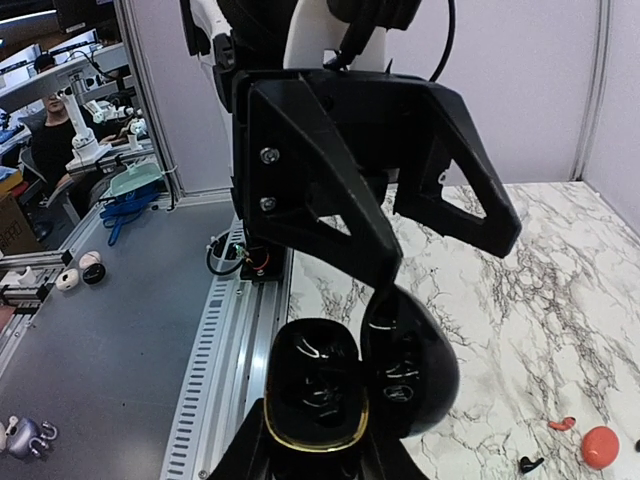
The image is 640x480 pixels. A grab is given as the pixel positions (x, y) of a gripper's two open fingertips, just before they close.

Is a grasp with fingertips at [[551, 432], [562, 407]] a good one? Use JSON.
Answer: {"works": false, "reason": "slips"}

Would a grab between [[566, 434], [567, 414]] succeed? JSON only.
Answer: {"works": true}

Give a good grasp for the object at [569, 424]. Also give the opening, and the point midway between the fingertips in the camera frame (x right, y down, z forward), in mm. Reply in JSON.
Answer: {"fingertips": [[562, 436], [570, 413]], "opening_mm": 32, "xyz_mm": [284, 208, 271]}

